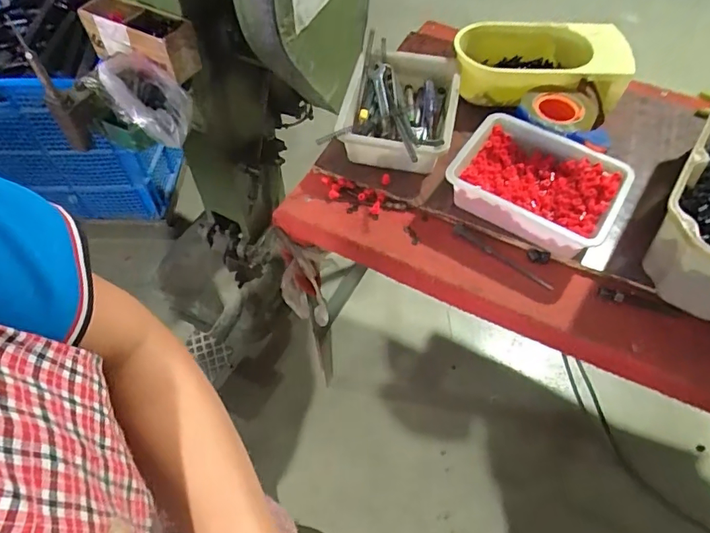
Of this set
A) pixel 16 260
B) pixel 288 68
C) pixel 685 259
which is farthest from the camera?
pixel 288 68

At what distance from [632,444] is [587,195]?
0.927 meters

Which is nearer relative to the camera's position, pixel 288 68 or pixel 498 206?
pixel 498 206

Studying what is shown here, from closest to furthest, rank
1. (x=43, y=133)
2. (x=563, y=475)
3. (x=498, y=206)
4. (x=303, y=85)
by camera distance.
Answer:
(x=498, y=206), (x=303, y=85), (x=563, y=475), (x=43, y=133)

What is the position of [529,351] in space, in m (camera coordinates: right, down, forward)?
(0.522, 0.253, 1.467)

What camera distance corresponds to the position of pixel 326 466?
132.0 cm

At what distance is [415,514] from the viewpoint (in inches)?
48.11

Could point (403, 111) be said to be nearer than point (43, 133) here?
Yes

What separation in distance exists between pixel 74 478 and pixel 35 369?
0.053 m

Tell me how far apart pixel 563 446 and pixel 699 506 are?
0.356 metres

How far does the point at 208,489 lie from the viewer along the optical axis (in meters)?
0.302

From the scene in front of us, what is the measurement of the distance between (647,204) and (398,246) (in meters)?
0.447

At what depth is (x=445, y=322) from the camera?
1.477 metres

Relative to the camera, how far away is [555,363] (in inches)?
56.72

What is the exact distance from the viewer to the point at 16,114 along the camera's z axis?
1346mm

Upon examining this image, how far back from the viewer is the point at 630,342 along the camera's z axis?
0.652 m

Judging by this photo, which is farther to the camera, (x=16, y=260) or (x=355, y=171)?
(x=355, y=171)

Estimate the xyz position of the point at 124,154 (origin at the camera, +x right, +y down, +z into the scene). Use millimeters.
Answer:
(-668, -324, 1421)

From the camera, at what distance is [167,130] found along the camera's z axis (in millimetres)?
928

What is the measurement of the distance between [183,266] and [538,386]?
108.9 cm

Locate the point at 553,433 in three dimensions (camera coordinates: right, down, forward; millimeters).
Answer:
(523, 441, 1293)

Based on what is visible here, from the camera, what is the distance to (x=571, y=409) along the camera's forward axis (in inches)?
52.56

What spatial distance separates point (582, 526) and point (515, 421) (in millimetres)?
278
